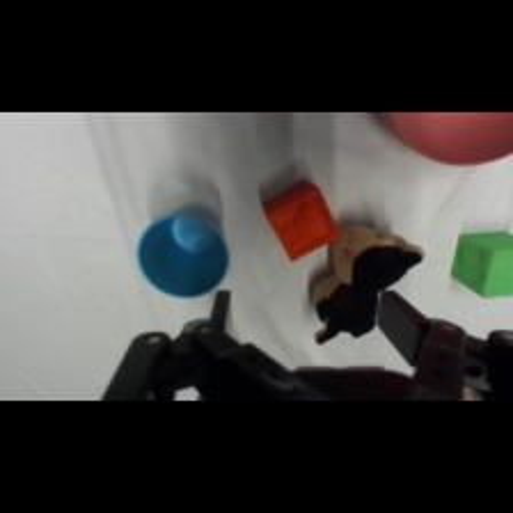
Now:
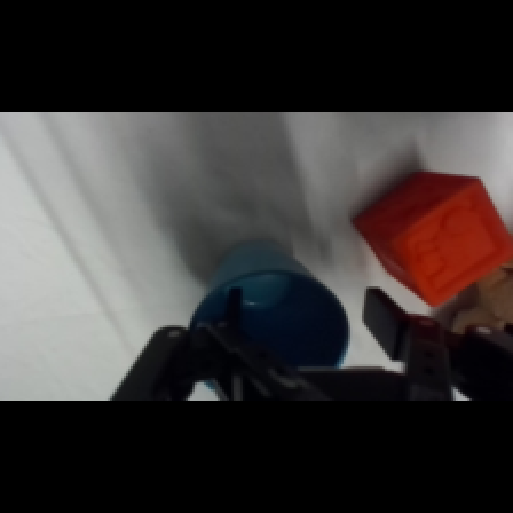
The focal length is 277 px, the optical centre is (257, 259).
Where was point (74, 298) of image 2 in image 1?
[67, 224]
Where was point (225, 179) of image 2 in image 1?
[181, 162]
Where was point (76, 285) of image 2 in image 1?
[70, 214]
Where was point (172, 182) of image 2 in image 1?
[147, 157]
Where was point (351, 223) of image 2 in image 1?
[261, 205]
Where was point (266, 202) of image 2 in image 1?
[207, 182]
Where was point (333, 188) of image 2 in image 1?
[251, 181]
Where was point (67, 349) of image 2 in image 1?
[56, 260]
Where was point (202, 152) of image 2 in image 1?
[169, 141]
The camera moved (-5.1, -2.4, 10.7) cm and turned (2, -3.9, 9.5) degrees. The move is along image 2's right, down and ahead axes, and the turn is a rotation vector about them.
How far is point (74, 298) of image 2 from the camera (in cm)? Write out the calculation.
Same point in image 1: (67, 224)
Lens distortion: small
Corrected for the turn = (67, 224) rotated by (-2, 3.9, -9.5) degrees = (92, 264)
Shift in y = 264 − 298 = -34 px
Pixels from centre = 264 − 259 = 5 px
Depth = (focal length × move down − pixels from centre × move ahead) ÷ shift = (277 × (-2.4) − 5 × 10.7) ÷ (-34) = (-664.8 − 53.5) ÷ (-34) = -718.3 ÷ (-34) = 21.1 cm
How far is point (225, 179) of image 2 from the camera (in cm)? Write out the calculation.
Same point in image 1: (181, 162)
Lens distortion: small
Corrected for the turn = (181, 162) rotated by (-2, 3.9, -9.5) degrees = (188, 186)
Shift in x = 188 − 225 = -37 px
Pixels from centre = 188 − 257 = -69 px
Depth = (focal length × move right − pixels from centre × move ahead) ÷ shift = (277 × (-5.1) − (-69) × 10.7) ÷ (-37) = (-1412.7 − (-738.3)) ÷ (-37) = -674.4 ÷ (-37) = 18.2 cm
